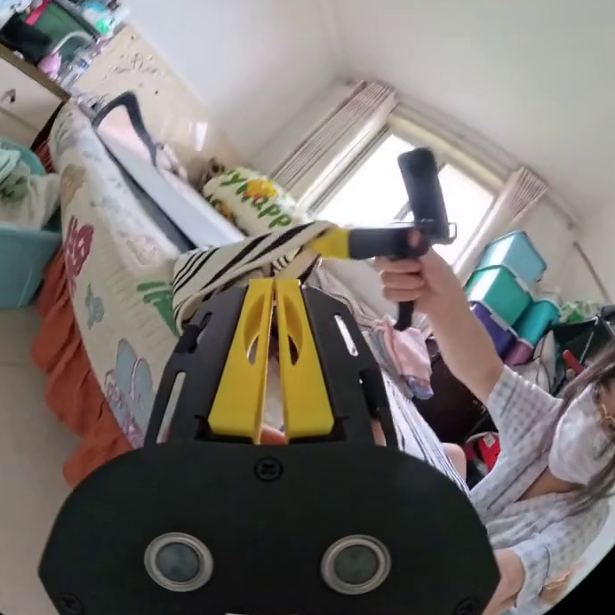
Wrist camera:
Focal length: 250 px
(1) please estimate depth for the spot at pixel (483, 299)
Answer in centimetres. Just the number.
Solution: 150
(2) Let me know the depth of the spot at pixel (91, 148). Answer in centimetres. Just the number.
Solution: 41
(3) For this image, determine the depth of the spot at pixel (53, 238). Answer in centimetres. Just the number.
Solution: 36
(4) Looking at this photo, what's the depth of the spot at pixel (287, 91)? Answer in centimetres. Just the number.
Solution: 203
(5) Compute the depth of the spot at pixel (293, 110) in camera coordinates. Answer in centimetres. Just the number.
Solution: 232
